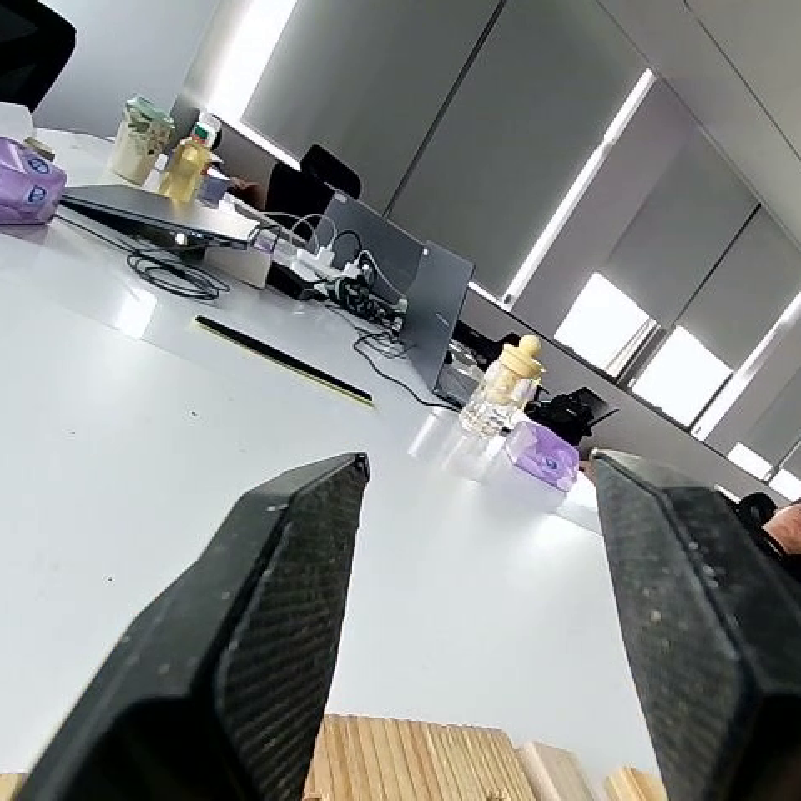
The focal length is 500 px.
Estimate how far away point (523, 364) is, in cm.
80.5
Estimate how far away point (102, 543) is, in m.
0.237
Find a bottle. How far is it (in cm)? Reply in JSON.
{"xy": [509, 382], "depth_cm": 81.0}
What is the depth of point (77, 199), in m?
0.631
